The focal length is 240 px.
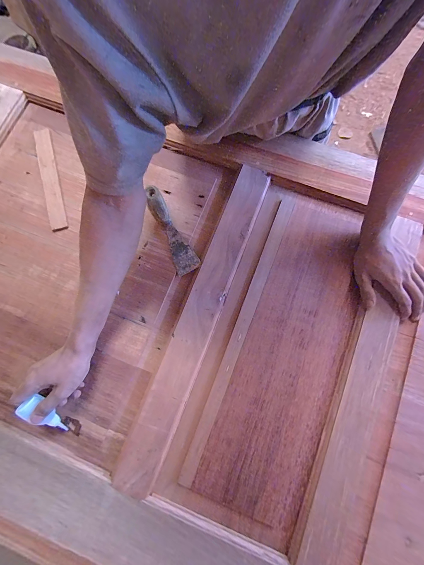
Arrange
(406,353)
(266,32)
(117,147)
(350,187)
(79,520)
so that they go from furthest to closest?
(350,187) → (406,353) → (79,520) → (117,147) → (266,32)

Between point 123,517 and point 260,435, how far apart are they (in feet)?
0.81

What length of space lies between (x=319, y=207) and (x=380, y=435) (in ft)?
1.37

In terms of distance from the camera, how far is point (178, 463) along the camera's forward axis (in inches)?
15.69

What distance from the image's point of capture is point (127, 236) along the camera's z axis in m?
0.35

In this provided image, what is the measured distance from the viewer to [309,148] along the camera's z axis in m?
0.49

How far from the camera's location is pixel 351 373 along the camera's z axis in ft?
1.36

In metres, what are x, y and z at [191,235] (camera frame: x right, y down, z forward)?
(-0.039, -0.091, 0.468)

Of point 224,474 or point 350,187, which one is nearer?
point 224,474

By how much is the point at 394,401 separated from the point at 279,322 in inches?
9.07

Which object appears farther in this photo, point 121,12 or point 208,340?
point 208,340

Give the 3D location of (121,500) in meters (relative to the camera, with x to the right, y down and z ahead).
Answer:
(-0.143, 0.347, 0.383)

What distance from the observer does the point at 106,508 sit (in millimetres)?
378

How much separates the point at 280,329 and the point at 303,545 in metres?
0.33

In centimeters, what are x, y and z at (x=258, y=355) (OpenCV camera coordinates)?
(8.1, 12.9, 42.3)

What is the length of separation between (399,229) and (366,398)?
31.4 cm

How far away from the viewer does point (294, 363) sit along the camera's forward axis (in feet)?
1.38

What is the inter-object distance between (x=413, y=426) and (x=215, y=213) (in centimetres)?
50.3

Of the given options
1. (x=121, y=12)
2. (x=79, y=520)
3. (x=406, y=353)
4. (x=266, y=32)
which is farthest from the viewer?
(x=406, y=353)

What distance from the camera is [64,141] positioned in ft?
1.69

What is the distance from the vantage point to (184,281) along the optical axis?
17.80 inches

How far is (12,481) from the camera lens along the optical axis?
15.18 inches

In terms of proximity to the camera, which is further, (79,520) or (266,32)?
(79,520)
